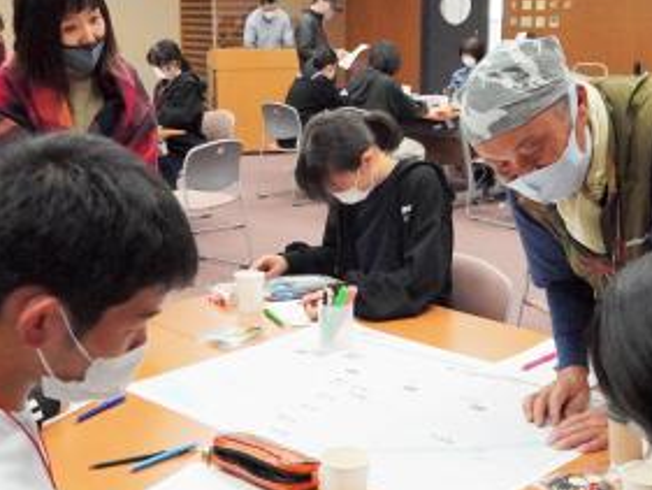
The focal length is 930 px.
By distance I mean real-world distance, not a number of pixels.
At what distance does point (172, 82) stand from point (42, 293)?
18.0 ft

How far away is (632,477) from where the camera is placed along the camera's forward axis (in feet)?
4.39

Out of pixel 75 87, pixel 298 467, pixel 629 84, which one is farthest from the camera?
pixel 75 87

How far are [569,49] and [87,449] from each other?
9318 mm

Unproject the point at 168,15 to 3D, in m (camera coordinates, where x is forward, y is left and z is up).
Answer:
(10.20, 1.70, 2.48)

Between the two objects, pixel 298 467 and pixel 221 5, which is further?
pixel 221 5

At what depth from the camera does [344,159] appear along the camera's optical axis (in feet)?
8.36

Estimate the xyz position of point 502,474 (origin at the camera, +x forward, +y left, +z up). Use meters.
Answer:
(1.52, -0.29, -0.38)

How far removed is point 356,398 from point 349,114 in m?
1.04

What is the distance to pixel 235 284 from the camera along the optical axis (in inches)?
94.1

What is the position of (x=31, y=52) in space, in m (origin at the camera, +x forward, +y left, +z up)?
(2.74, 0.85, 0.56)

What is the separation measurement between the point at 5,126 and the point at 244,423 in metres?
1.50

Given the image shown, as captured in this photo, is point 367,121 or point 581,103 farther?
point 367,121

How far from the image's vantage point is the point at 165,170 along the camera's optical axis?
558 centimetres

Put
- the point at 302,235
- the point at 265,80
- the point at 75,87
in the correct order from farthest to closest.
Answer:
the point at 265,80 > the point at 302,235 > the point at 75,87

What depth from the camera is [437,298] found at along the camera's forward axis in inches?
98.4

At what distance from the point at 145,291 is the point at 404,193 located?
1697 mm

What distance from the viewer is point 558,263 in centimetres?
194

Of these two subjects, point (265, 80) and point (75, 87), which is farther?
point (265, 80)

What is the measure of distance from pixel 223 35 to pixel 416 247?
8.15 metres

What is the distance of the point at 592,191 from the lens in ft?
5.69

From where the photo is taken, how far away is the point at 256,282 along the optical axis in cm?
235

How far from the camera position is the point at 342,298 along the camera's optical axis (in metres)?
2.09
